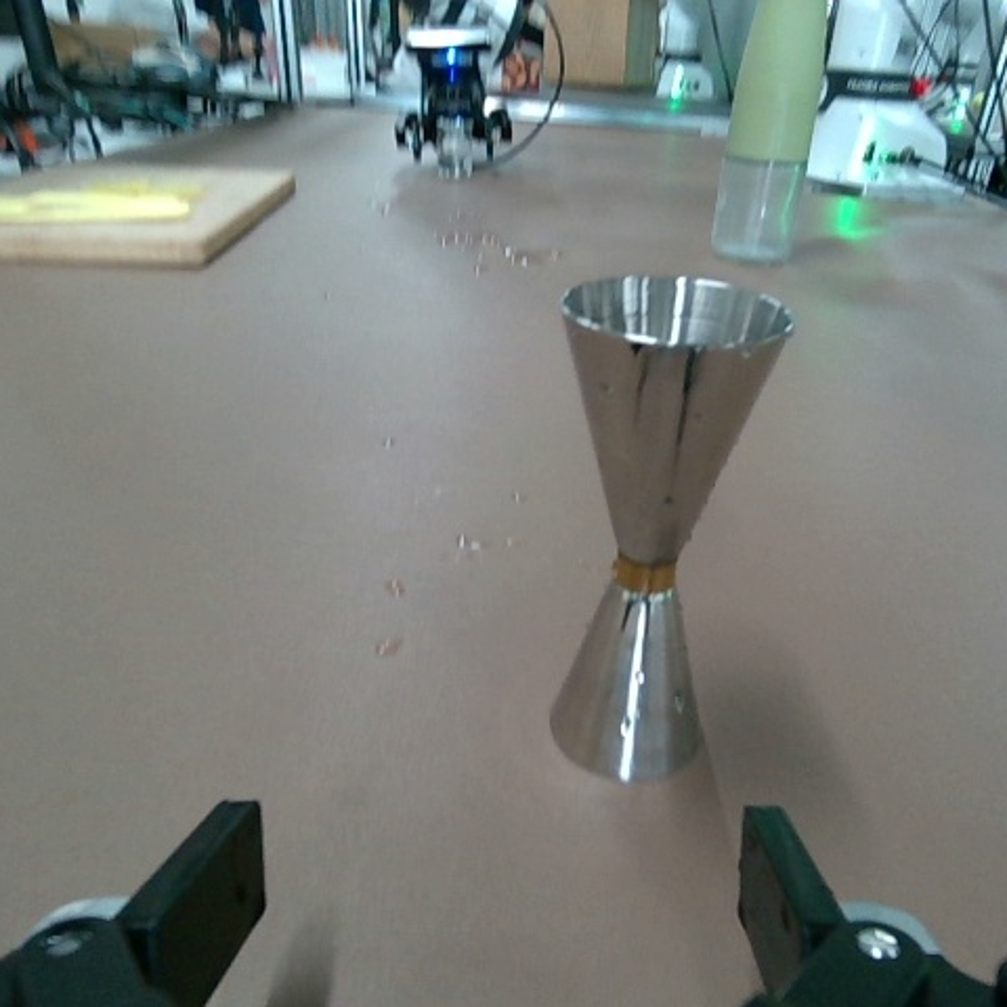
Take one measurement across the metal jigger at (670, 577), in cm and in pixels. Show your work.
True size ≈ 12.2 cm
Edge pixels: (665, 772), (678, 277)
Size in pixels = √((678 − 665)² + (772 − 277)²) = 495 px
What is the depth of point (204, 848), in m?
0.129
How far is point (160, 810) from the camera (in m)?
0.187
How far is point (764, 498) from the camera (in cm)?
33.7
